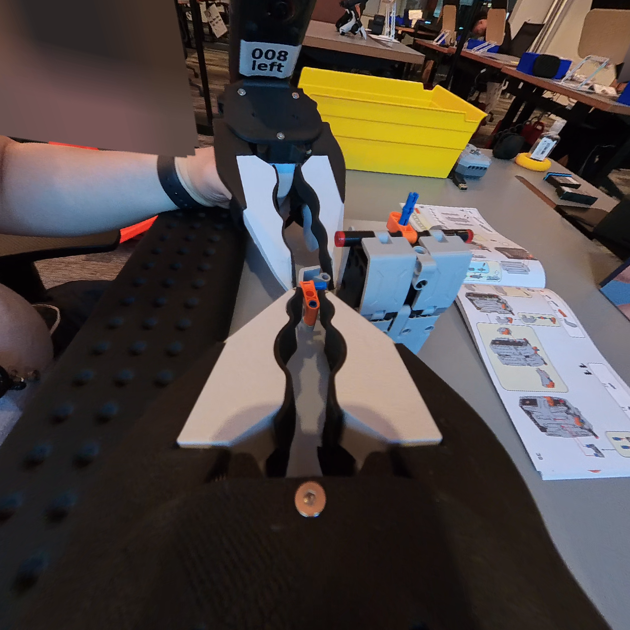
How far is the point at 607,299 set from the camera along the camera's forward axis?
12.11 inches

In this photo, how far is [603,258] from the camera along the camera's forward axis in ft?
1.207

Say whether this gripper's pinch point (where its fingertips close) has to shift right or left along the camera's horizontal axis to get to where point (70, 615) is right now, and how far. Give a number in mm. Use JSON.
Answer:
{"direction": "left", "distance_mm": 33}

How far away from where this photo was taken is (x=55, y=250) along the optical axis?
387mm

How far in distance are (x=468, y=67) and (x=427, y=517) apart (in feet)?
12.714

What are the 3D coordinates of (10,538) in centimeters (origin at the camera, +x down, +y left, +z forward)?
(9.7, 13.2, 11.4)

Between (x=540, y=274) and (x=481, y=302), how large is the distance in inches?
4.15

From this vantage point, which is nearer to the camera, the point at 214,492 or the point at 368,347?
the point at 214,492

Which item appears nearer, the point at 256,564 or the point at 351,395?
the point at 256,564

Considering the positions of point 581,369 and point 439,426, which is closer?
point 439,426

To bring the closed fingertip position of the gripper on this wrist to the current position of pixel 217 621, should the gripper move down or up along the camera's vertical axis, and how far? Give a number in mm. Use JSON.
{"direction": "down", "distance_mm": 57}

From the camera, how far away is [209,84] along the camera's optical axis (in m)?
3.561

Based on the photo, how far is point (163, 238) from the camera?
262 mm

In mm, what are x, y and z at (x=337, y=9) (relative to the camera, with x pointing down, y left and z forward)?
(-2264, -166, 1956)

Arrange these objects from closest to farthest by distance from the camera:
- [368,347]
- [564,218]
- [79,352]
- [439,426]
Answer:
[439,426] → [368,347] → [79,352] → [564,218]

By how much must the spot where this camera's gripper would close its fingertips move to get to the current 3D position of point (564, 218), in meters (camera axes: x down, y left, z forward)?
(-0.150, -0.421, 0.292)

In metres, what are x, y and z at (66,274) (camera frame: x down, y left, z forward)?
(-0.175, 1.085, 1.152)

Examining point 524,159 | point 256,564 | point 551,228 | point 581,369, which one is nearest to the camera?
point 256,564

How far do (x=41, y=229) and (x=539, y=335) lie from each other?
1.795ft

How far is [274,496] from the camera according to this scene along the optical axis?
5.0 centimetres

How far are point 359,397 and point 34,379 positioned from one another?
295 mm

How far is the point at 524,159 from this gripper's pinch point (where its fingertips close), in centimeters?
70.7

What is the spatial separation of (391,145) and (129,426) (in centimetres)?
50.4

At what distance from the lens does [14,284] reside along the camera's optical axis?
16.57 inches

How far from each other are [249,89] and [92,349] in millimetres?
213

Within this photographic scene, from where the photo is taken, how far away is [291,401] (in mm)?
75

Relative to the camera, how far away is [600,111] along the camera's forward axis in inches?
63.46
